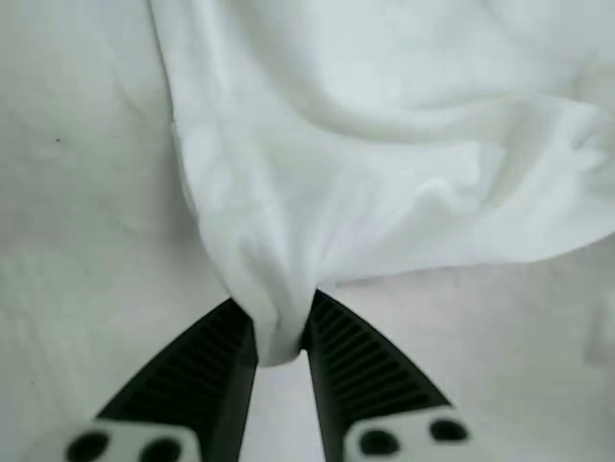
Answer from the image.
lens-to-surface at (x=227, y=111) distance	153 mm
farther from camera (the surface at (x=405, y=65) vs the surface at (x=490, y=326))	the surface at (x=490, y=326)
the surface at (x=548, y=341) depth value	177 mm
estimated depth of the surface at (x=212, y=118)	152 mm
